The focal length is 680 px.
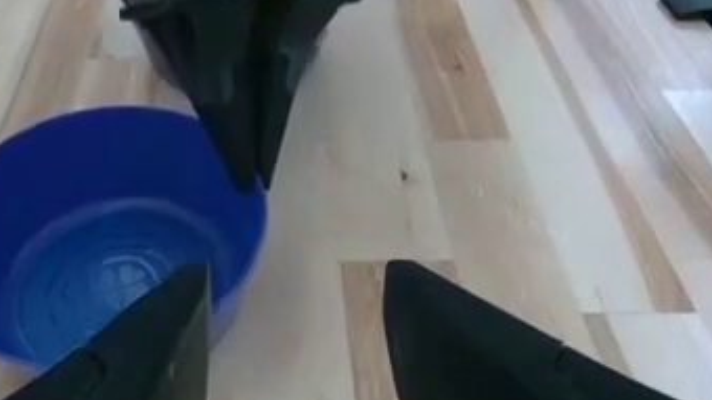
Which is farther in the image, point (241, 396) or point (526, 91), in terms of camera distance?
point (526, 91)

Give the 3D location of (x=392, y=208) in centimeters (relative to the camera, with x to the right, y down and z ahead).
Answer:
(1.5, 0.4, 30.7)

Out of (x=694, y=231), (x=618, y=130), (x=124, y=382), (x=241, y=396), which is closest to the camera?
(x=124, y=382)

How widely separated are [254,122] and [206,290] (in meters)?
0.148

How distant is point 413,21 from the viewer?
0.416m

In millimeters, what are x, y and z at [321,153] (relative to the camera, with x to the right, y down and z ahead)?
(-18, -22, 329)

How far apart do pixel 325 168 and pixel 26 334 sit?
151 mm

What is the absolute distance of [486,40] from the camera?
0.406 metres

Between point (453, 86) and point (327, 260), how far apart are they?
0.454ft

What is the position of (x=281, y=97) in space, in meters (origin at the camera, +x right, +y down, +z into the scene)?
(-0.026, -0.036, 0.234)

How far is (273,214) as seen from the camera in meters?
0.299

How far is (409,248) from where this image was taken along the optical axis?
0.960 ft

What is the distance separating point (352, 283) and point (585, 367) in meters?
0.203

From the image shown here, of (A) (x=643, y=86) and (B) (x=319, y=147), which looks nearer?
(B) (x=319, y=147)

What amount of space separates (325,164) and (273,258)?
6.1 cm

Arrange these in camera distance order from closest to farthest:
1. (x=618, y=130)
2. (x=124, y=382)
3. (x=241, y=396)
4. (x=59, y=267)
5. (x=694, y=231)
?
(x=124, y=382), (x=241, y=396), (x=59, y=267), (x=694, y=231), (x=618, y=130)

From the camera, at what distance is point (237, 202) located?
25.3 centimetres

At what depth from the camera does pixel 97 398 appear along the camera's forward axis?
6.0 cm

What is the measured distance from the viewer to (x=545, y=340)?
83 millimetres

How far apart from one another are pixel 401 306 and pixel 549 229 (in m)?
0.221

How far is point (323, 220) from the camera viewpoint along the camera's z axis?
0.979ft

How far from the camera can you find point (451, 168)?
329 mm
